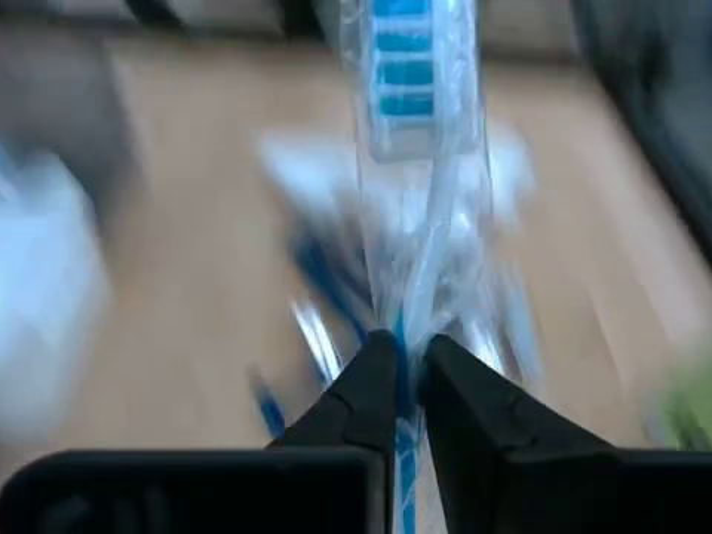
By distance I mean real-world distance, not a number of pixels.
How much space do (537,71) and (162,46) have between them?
0.434 metres

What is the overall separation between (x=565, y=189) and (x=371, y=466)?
44.3cm

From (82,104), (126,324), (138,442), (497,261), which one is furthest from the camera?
(82,104)

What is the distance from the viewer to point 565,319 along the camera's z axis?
1.089 feet

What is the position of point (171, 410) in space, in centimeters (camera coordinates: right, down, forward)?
(-10.4, 8.1, 26.9)

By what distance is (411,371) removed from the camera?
0.336 feet

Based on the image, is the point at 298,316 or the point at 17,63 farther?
the point at 17,63

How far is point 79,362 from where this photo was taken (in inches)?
11.17

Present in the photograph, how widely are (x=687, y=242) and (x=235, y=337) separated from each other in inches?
14.51

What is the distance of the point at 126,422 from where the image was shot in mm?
263

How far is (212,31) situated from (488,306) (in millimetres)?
446

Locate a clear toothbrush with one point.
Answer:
(404, 165)

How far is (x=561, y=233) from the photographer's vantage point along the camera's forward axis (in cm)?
38.8

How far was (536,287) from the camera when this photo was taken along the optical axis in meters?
0.349

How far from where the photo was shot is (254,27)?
21.59 inches

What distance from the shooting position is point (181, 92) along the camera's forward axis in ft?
1.571

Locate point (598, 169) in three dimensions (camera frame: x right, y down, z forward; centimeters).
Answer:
(22.9, -9.2, 44.9)

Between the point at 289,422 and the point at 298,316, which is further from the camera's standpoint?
the point at 298,316
